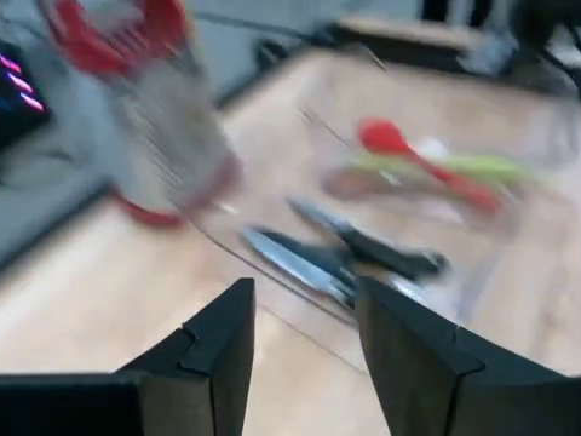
camera to the spot at pixel <91, 365> distance pls
Measure in cm. Leave out the unit. 34.8
What distance is the spot at pixel <136, 241> from the camera at (cm)? Leave out the unit. 44.9
How much distance separates the camera from the spot at pixel <340, 179> (cm)? Leave out the unit. 49.3
What is the Euclidean distance between the spot at pixel <340, 179> and the spot at pixel <134, 229> (cm)? Leave out the unit. 25.9
Let me check the distance from the spot at pixel <275, 326> to the spot at pixel <166, 150>. Measure in cm. Leave out the unit. 21.2
From this vantage point, how far off is the spot at pixel <275, 326> (cm)? Leave out the unit. 36.7
Let me know whether the spot at pixel <134, 229> is farther from the camera than 80 centimeters. (Y/N) N
